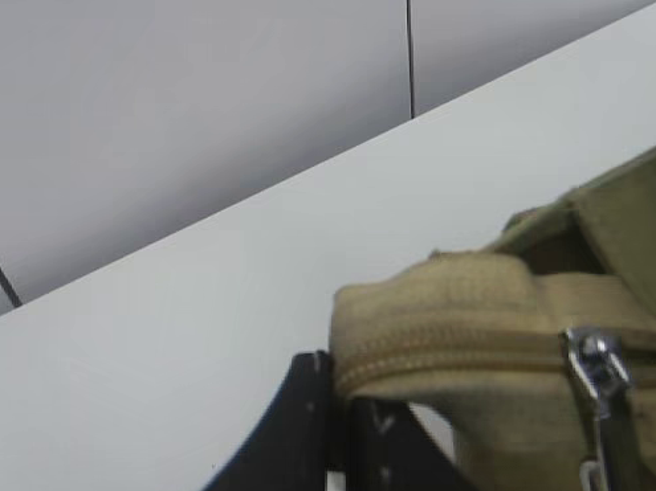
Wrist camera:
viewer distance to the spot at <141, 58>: 44.7 cm
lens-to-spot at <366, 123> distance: 59.5 cm
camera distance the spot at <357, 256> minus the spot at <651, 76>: -11.1 cm
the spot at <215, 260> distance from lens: 46.8 cm
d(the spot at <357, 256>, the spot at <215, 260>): 10.3 cm
